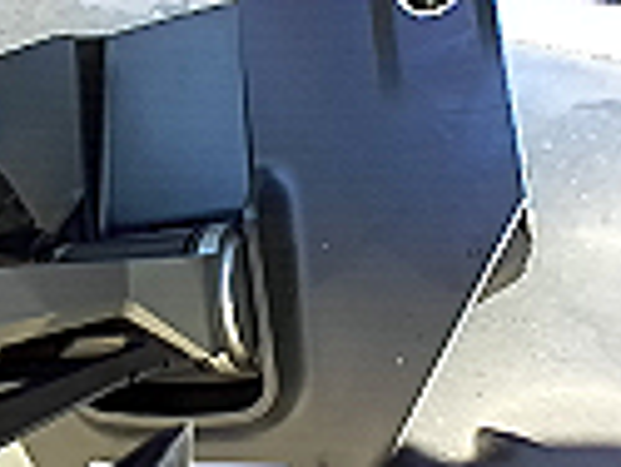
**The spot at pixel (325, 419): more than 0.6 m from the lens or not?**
no

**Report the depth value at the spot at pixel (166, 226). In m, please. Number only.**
0.440

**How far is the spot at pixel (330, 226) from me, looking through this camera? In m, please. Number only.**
0.394

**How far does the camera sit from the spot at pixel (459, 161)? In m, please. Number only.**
0.380

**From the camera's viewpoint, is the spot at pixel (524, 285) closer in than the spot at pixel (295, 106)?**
no

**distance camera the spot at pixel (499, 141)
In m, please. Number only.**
0.374

